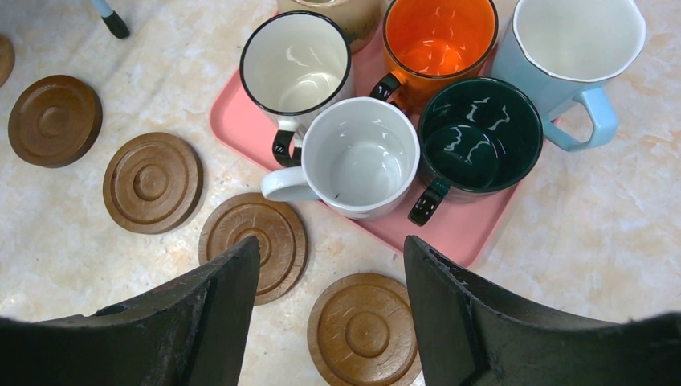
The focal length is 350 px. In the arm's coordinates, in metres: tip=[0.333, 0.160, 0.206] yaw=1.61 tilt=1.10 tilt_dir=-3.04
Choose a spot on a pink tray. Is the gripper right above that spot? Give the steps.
Pink tray: at (459, 228)
Spot straight below the gripper: (357, 260)
Offset right in the image ≈ 0.096 m
Offset up in the image ≈ 0.029 m
Image right, in the arm's axes = (cos(yaw), sin(yaw)) = (cos(1.61), sin(1.61)) = (-0.039, 0.999)
Image up, in the arm's axes = (-sin(yaw), cos(yaw)) = (-0.999, -0.039)
Move = offset right × image right + offset up × image up = 0.096 × (-0.039, 0.999) + 0.029 × (-0.999, -0.039) = (-0.033, 0.095) m
Goal = tip + move = (0.333, 0.160) + (-0.033, 0.095) = (0.300, 0.255) m
Distance to move = √((-0.033)² + 0.095²) = 0.101 m
Lined up (within 0.02 m)? 0.101 ≥ 0.02, so no
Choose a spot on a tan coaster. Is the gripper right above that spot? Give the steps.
Tan coaster: at (154, 170)
Spot straight below the gripper: (357, 260)
Offset right in the image ≈ -0.215 m
Offset up in the image ≈ 0.092 m
Image right, in the arm's axes = (cos(yaw), sin(yaw)) = (cos(1.61), sin(1.61)) = (-0.039, 0.999)
Image up, in the arm's axes = (-sin(yaw), cos(yaw)) = (-0.999, -0.039)
Move = offset right × image right + offset up × image up = -0.215 × (-0.039, 0.999) + 0.092 × (-0.999, -0.039) = (-0.084, -0.218) m
Goal = tip + move = (0.333, 0.160) + (-0.084, -0.218) = (0.249, -0.058) m
Distance to move = √((-0.084)² + (-0.218)²) = 0.234 m
Lined up (within 0.02 m)? 0.234 ≥ 0.02, so no
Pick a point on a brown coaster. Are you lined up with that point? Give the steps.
Brown coaster: at (246, 216)
Spot straight below the gripper: (357, 260)
Offset right in the image ≈ -0.109 m
Offset up in the image ≈ 0.042 m
Image right, in the arm's axes = (cos(yaw), sin(yaw)) = (cos(1.61), sin(1.61)) = (-0.039, 0.999)
Image up, in the arm's axes = (-sin(yaw), cos(yaw)) = (-0.999, -0.039)
Move = offset right × image right + offset up × image up = -0.109 × (-0.039, 0.999) + 0.042 × (-0.999, -0.039) = (-0.038, -0.111) m
Goal = tip + move = (0.333, 0.160) + (-0.038, -0.111) = (0.295, 0.049) m
Distance to move = √((-0.038)² + (-0.111)²) = 0.117 m
Lined up (within 0.02 m)? 0.117 ≥ 0.02, so no
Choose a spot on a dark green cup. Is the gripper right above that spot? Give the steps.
Dark green cup: at (481, 134)
Spot straight below the gripper: (357, 260)
Offset right in the image ≈ 0.119 m
Offset up in the image ≈ 0.114 m
Image right, in the arm's axes = (cos(yaw), sin(yaw)) = (cos(1.61), sin(1.61)) = (-0.039, 0.999)
Image up, in the arm's axes = (-sin(yaw), cos(yaw)) = (-0.999, -0.039)
Move = offset right × image right + offset up × image up = 0.119 × (-0.039, 0.999) + 0.114 × (-0.999, -0.039) = (-0.119, 0.114) m
Goal = tip + move = (0.333, 0.160) + (-0.119, 0.114) = (0.214, 0.274) m
Distance to move = √((-0.119)² + 0.114²) = 0.165 m
Lined up (within 0.02 m)? 0.165 ≥ 0.02, so no
